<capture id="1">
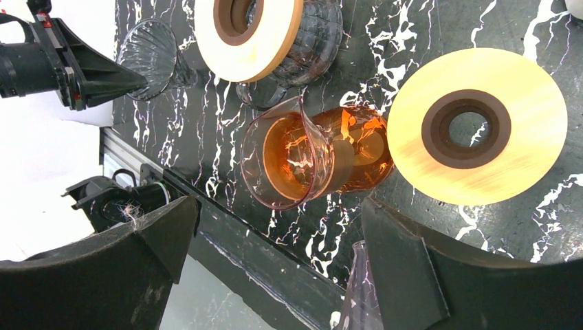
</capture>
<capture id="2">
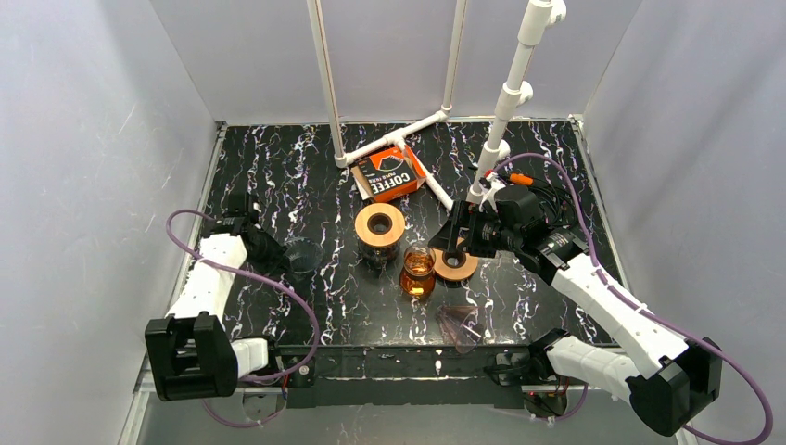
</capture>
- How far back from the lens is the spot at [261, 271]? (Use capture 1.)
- 43.1 centimeters.
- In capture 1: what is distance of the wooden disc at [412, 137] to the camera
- 25.2 centimeters.
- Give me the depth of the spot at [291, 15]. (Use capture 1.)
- 21.7 centimeters.
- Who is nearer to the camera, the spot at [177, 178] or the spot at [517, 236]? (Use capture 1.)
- The spot at [517, 236].
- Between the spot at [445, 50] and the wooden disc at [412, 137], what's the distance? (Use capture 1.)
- 8.0 centimeters.
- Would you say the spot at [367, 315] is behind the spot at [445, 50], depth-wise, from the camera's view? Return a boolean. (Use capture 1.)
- True
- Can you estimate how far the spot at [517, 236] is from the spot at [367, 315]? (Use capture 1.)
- 17.4 centimeters.
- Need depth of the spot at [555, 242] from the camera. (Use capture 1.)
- 22.2 centimeters.
